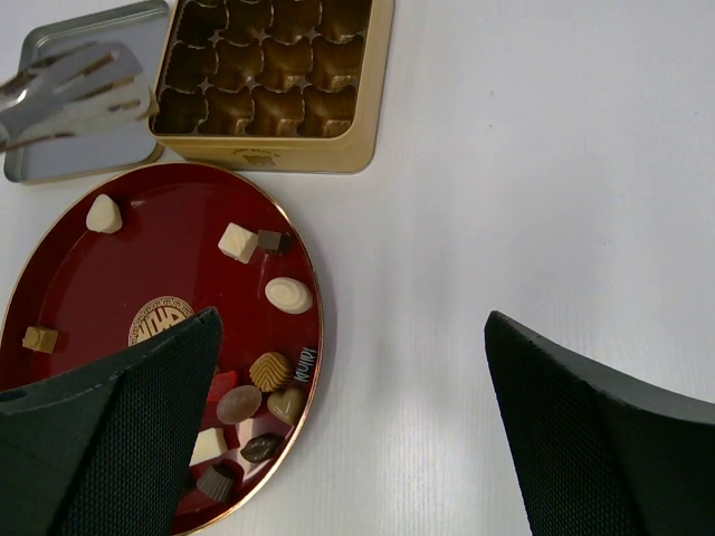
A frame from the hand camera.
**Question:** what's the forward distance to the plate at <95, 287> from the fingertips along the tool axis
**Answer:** About 15.9 centimeters along the axis.

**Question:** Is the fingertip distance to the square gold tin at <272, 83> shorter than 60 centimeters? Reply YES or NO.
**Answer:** YES

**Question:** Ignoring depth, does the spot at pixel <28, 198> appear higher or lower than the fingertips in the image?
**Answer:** The spot at pixel <28, 198> is higher in the image.

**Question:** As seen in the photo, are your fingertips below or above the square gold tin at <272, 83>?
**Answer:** The fingertips appear below the square gold tin at <272, 83> in the photo.

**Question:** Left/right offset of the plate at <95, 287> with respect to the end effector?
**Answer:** It comes to 24.1 centimeters to the left.

